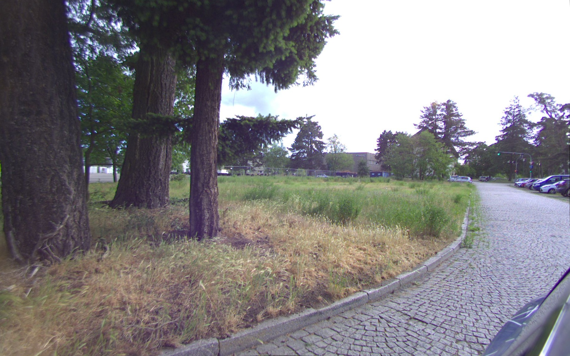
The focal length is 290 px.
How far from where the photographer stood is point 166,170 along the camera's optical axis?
6.68 metres

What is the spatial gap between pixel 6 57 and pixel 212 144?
248 cm

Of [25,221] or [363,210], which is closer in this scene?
[25,221]

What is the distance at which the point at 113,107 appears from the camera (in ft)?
25.2

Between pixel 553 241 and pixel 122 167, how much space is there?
1005 centimetres

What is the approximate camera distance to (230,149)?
5.08 m

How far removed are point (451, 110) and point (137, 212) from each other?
278 ft

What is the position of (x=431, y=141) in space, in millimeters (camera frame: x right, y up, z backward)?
(29573, 6201, -58152)

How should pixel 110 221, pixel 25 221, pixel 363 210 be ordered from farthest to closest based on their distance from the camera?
pixel 363 210 → pixel 110 221 → pixel 25 221

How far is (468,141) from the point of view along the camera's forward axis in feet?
251

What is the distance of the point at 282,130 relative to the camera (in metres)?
5.55

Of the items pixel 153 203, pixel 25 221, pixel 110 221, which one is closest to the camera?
pixel 25 221

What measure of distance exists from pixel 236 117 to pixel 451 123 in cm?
7982

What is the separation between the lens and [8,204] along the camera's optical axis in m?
3.17

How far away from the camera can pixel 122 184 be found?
625cm

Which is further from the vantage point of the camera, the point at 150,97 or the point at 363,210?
the point at 363,210

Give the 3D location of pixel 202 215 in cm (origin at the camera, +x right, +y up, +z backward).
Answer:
(-123, -62, -463)

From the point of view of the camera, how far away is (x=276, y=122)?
553 cm

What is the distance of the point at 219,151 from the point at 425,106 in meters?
85.2

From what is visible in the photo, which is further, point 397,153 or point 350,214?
point 397,153

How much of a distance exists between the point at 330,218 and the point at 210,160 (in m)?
4.86

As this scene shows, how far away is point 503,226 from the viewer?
9.21 meters

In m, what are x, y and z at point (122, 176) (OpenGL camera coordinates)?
(-3.40, -0.03, -6.30)
